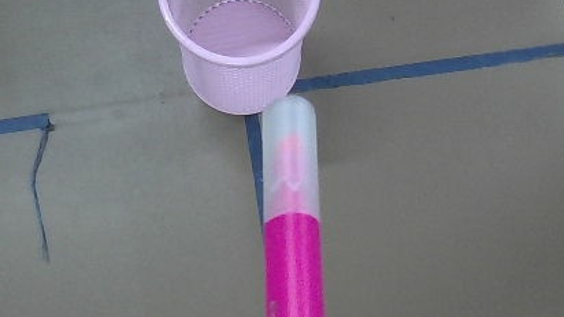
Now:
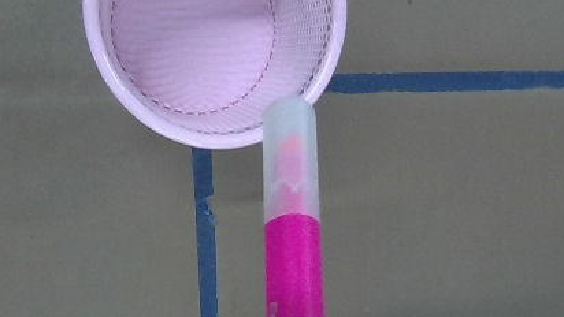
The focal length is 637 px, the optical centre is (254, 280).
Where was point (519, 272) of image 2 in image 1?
[538, 211]
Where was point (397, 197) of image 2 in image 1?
[413, 157]
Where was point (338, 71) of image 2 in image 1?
[345, 70]
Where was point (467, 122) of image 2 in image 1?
[457, 94]
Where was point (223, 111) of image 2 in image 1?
[265, 101]
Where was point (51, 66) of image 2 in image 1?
[146, 91]
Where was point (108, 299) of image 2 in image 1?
[194, 257]
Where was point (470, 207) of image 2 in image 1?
[477, 159]
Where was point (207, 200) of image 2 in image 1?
[262, 172]
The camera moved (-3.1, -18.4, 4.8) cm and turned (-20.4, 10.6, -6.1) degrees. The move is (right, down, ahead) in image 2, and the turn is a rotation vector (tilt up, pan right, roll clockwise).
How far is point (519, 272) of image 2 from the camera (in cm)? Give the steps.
In image 1: (538, 211)
Lens distortion: small
Corrected for the turn = (538, 211) rotated by (20.4, -10.6, 6.1) degrees = (444, 2)
Disparity in y = 2 − 272 = -270 px
Pixels from centre = 2 − 280 = -278 px
Depth = (focal length × move down − pixels from centre × move ahead) ÷ disparity = (637 × (-18.4) − (-278) × 4.8) ÷ (-270) = (-11720.8 − (-1334.4)) ÷ (-270) = -10386.4 ÷ (-270) = 38.5 cm
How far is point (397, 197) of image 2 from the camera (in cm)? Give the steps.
In image 1: (413, 157)
Lens distortion: small
Corrected for the turn = (413, 157) rotated by (20.4, -10.6, 6.1) degrees = (331, -84)
Disparity in y = -84 − 197 = -281 px
Pixels from centre = -84 − 280 = -364 px
Depth = (focal length × move down − pixels from centre × move ahead) ÷ disparity = (637 × (-18.4) − (-364) × 4.8) ÷ (-281) = (-11720.8 − (-1747.2)) ÷ (-281) = -9973.6 ÷ (-281) = 35.5 cm
